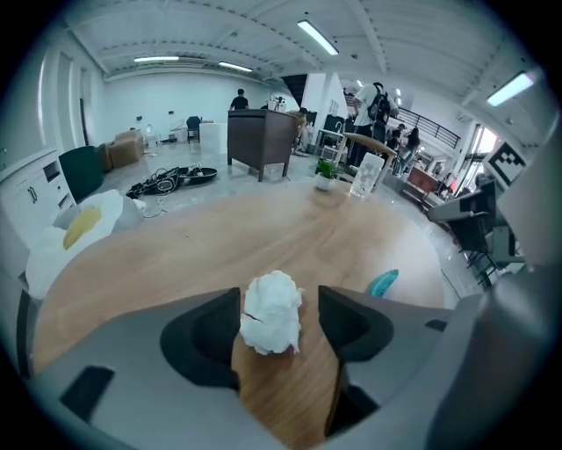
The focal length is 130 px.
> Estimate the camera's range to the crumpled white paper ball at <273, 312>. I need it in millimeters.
110 mm.
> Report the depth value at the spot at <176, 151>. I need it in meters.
2.379 m.
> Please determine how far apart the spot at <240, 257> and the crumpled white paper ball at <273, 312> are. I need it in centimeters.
8.3 cm.
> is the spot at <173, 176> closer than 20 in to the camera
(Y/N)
N.
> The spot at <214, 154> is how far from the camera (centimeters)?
229.2 cm.
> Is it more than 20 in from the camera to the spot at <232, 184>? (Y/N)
Y.
